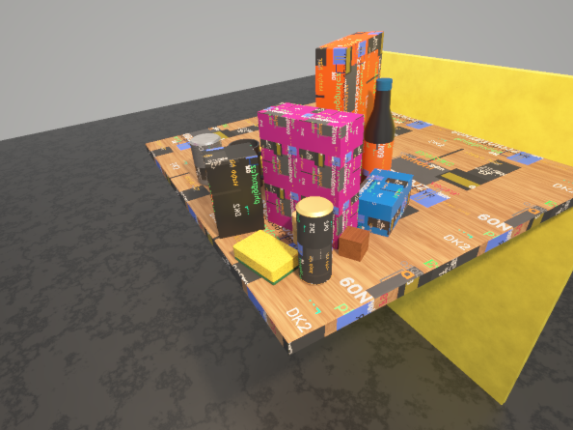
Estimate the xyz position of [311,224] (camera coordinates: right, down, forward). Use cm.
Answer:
(3.4, 1.3, 49.7)

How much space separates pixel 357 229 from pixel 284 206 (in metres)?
0.14

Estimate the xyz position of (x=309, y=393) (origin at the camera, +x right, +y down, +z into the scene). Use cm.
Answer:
(8.2, 65.6, 130.3)

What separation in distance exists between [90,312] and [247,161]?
150.8 centimetres

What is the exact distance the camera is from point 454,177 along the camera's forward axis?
32.89 inches

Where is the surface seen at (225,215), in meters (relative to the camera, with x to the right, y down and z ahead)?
(-0.114, 0.001, 0.657)

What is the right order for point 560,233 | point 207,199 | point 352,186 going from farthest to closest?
point 560,233, point 207,199, point 352,186

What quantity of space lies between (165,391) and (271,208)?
102.9cm

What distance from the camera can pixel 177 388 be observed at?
1337mm

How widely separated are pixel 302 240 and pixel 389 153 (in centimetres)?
33.3

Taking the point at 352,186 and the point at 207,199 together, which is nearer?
the point at 352,186

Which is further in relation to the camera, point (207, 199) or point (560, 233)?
point (560, 233)

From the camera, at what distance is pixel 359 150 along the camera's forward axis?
580 millimetres

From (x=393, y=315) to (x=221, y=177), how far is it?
1249mm

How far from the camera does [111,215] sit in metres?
2.46

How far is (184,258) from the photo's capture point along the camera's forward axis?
2.01 m

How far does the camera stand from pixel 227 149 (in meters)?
0.65

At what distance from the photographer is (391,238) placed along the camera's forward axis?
655 mm

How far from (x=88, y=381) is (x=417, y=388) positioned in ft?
4.17

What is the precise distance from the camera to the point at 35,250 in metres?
2.15

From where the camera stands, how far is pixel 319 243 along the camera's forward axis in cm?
51.4

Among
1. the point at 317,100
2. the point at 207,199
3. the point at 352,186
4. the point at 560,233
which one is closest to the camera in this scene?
the point at 352,186
